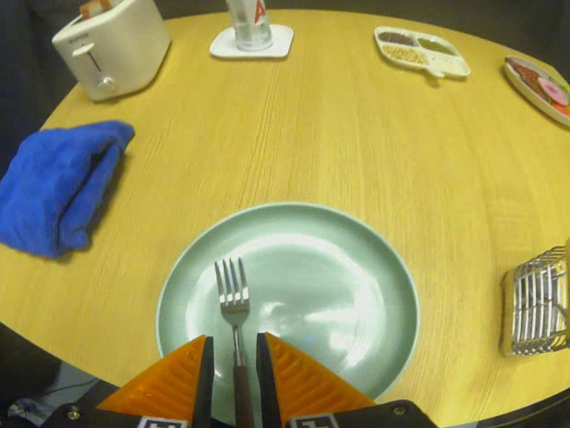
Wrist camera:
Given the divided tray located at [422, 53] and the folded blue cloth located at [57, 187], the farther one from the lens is the divided tray.
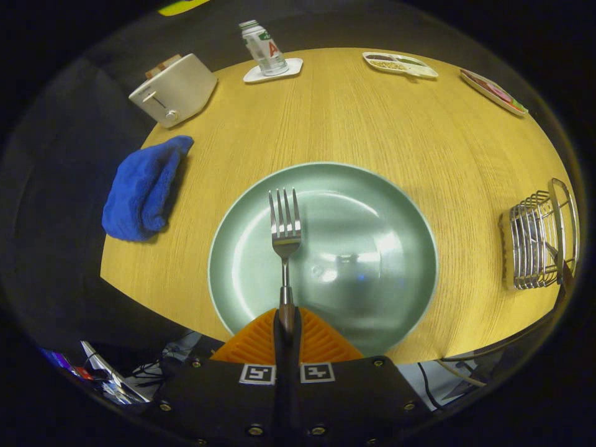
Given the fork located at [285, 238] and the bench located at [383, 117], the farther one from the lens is the bench.
